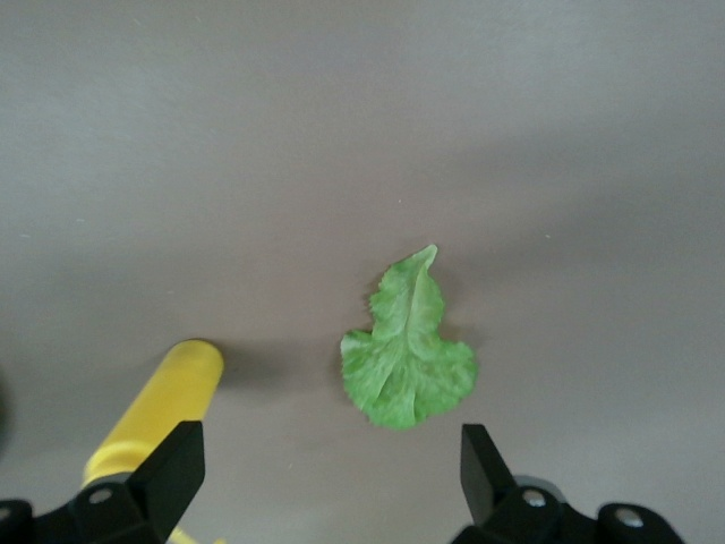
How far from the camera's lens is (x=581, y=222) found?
1.188 ft

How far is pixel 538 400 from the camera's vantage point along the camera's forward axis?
0.416m

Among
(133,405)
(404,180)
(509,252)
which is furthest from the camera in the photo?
(509,252)

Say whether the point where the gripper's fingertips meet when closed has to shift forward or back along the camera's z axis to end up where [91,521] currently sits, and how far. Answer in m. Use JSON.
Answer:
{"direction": "back", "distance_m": 0.067}

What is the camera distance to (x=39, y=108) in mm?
303

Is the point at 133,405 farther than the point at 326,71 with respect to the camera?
No

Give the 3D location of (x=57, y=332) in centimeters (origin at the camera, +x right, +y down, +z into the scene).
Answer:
(-25.3, 4.8, 35.7)

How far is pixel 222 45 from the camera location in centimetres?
30.0

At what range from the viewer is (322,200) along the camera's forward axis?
340mm

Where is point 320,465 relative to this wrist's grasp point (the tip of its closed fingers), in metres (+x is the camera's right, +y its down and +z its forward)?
(-0.033, 0.125, 0.257)

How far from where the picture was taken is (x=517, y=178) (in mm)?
346

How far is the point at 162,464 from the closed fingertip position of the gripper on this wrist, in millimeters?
63

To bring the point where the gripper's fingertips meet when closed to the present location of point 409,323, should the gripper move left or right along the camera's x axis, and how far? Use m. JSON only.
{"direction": "right", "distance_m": 0.047}

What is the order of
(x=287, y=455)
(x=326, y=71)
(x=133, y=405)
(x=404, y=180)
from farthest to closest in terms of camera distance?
1. (x=287, y=455)
2. (x=404, y=180)
3. (x=326, y=71)
4. (x=133, y=405)

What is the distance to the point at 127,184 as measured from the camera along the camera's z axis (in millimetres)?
324

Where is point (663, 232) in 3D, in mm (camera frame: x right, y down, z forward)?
(255, -35, 371)

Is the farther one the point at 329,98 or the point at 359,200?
the point at 359,200

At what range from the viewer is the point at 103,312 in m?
0.354

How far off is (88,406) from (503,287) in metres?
0.376

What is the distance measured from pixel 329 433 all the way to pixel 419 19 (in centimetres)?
35.1

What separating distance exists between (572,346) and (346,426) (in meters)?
0.222

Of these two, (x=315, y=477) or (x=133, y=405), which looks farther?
(x=315, y=477)

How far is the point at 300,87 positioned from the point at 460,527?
0.454 meters

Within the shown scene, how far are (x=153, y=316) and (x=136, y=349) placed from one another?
0.115ft

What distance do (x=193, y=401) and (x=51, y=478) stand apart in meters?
0.224

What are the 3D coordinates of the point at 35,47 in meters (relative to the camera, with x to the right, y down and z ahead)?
(-0.221, -0.152, 0.292)

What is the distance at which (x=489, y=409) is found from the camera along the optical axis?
41.6 cm
